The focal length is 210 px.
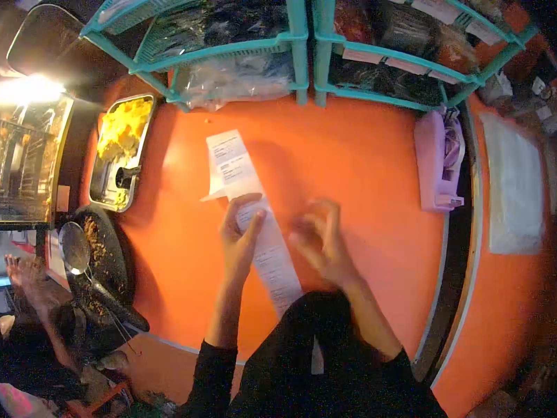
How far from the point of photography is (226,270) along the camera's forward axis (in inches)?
12.32

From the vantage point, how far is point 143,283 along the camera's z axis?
429 mm

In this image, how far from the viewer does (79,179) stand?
0.437m

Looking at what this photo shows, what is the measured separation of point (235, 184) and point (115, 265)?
38.5 centimetres

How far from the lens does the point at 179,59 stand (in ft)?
0.867

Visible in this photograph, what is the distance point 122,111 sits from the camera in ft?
1.388

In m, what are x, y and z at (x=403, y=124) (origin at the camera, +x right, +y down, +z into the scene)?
(0.274, -0.183, 0.380)

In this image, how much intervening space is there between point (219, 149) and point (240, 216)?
0.426ft

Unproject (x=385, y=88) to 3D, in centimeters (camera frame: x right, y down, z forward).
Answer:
(22.6, -25.0, 35.2)

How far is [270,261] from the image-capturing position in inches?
13.94

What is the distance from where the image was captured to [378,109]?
0.385m

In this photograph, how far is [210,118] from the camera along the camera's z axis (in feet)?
1.415

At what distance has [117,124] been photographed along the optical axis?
0.410 meters

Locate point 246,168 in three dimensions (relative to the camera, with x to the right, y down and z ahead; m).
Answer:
(-0.055, -0.071, 0.367)
